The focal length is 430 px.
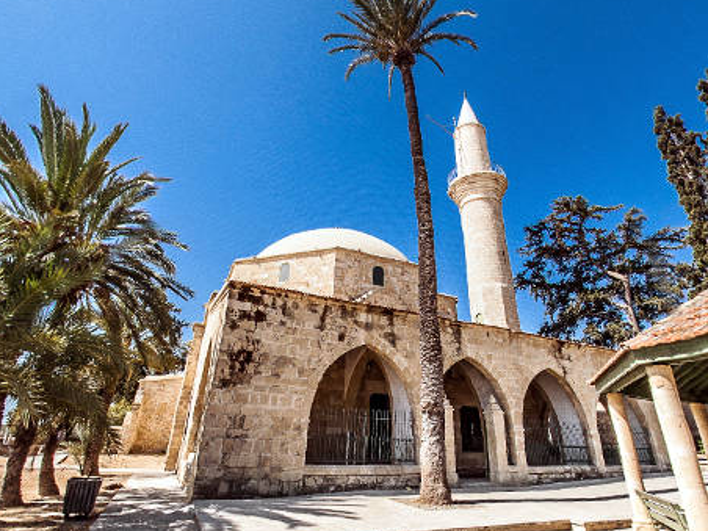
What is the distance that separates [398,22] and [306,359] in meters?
7.73

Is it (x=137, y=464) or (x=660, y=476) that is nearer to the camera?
(x=660, y=476)

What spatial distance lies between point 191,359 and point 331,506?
31.7 ft

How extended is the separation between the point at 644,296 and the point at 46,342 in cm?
2389

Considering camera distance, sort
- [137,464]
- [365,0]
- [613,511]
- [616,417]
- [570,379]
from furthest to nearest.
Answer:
[137,464] → [570,379] → [365,0] → [613,511] → [616,417]

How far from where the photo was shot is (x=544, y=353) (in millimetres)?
12248

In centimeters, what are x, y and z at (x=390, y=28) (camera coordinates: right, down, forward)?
(90, -539, 966)

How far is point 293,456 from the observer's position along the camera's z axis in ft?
27.9

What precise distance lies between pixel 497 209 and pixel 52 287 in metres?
13.8

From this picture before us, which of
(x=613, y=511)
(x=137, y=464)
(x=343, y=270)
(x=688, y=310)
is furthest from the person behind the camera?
(x=137, y=464)

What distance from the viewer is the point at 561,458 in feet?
38.7

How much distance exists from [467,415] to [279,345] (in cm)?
745

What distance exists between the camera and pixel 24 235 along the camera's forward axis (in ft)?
24.6

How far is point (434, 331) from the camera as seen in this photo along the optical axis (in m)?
7.93

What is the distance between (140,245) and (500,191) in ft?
40.2

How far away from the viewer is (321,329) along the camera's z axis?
9644 mm

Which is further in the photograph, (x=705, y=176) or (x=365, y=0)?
(x=705, y=176)

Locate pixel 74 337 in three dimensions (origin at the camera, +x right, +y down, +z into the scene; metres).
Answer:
(-3.70, 0.97, 6.42)

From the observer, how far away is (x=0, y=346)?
561cm

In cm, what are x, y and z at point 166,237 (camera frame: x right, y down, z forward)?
(-399, -62, 1008)

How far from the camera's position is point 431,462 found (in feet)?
23.4

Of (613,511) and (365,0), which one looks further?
(365,0)

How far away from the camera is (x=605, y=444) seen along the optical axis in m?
13.7
